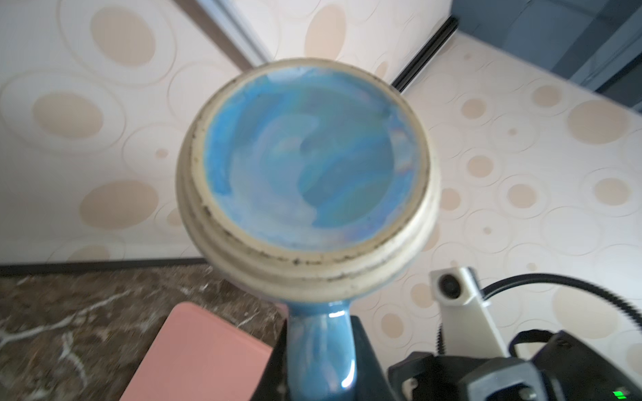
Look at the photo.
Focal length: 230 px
Q1. Is the point at (499, 222) more distant from the camera than 100 centimetres? (yes/no)
A1. No

Q2. Is the point at (421, 12) more distant from the camera than 30 centimetres? (yes/no)
A2. Yes

Q3. Is the point at (436, 56) more distant from the camera than 89 centimetres? (yes/no)
A3. No

Q4. Is the point at (579, 165) more distant from the camera than 100 centimetres? (yes/no)
A4. No

